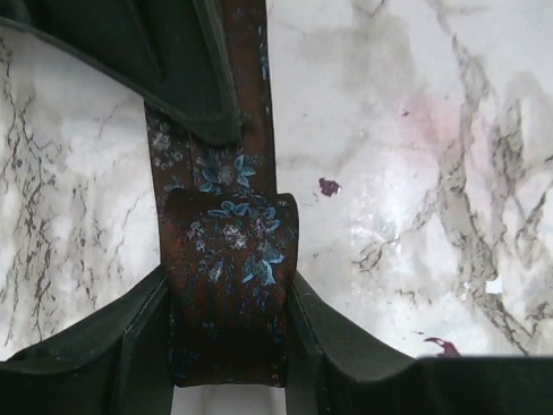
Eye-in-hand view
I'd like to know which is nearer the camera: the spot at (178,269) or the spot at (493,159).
The spot at (178,269) is closer to the camera.
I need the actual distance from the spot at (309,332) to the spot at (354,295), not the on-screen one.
Roughly 9.0 centimeters in a straight line.
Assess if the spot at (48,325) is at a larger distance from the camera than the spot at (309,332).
Yes.
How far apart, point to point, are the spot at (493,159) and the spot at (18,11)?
Close to 19.2 centimeters.
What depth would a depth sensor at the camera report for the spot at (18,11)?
14.1 centimeters or so.
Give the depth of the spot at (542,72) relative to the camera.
21.3 centimeters from the camera.
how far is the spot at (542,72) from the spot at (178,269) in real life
19.5 centimeters or so.
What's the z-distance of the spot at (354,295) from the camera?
Approximately 17.5 centimeters.
